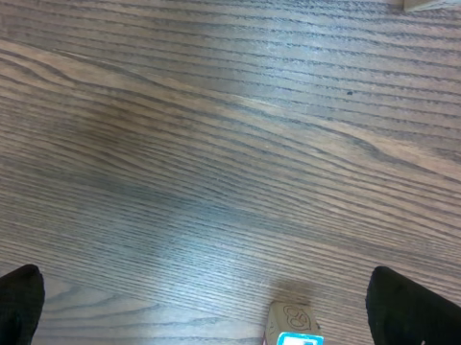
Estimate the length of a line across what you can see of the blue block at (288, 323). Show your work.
True size ≈ 3.6 cm
Opposite edges: (266, 323), (317, 323)
Size in pixels = 317 − 266 = 51 px
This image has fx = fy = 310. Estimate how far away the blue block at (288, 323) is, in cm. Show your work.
Distance = focal length × true size / size in pixels = 310 × 3.6 / 51 = 21.9 cm
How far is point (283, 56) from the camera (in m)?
0.185
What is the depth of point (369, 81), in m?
0.188
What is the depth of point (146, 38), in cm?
18.4
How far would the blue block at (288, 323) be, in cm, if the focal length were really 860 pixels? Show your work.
Distance = focal length × true size / size in pixels = 860 × 3.6 / 51 = 60.7 cm
